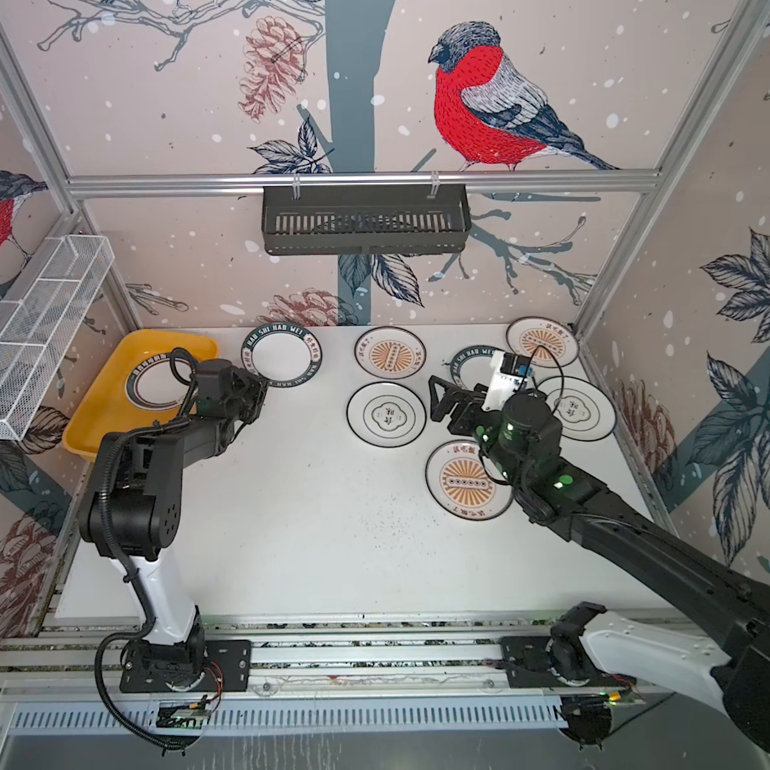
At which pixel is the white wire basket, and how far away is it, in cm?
(10, 376), 73.5 cm
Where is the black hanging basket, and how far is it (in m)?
(328, 224), 1.072 m
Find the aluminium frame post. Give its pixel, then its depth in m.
(92, 225), 1.012 m
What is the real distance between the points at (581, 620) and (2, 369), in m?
0.949
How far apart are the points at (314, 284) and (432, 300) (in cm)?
30.9
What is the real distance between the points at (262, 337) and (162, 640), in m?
0.618
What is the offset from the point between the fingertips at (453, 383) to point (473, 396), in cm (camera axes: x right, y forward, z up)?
0.3, -10.4, -1.7
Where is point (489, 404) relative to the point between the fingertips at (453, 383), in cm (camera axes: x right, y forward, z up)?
2.8, -9.9, -2.8
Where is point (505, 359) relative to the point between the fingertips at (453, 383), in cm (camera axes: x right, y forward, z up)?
4.7, -10.9, 3.8
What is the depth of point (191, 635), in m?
0.666
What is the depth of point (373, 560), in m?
0.865
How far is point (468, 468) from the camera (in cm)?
96.7
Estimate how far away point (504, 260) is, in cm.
112.1
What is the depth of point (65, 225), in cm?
93.6
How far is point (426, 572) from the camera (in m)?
0.849
